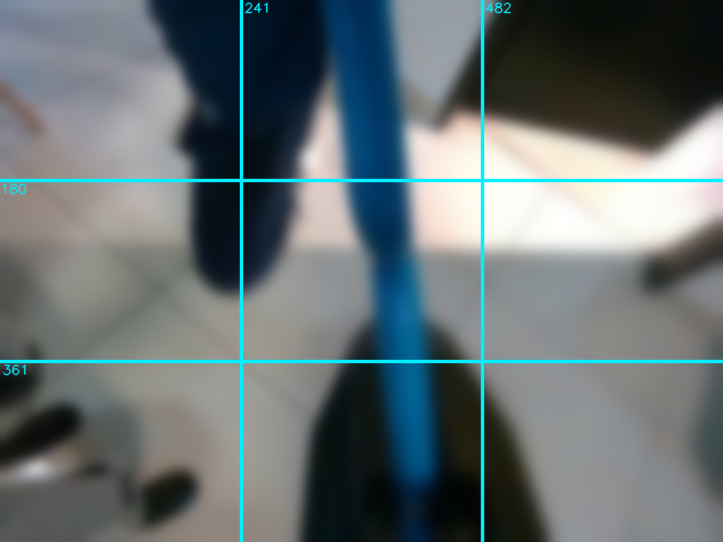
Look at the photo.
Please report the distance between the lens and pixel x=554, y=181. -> 1.325 m.
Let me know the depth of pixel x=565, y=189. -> 1.320 m.
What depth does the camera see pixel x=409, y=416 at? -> 0.065 m.
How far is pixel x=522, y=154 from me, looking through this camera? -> 1.351 m.
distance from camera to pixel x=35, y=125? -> 1.045 m.
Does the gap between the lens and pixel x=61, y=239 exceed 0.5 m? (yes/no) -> Yes.
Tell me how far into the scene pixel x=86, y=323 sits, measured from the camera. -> 0.874 m.
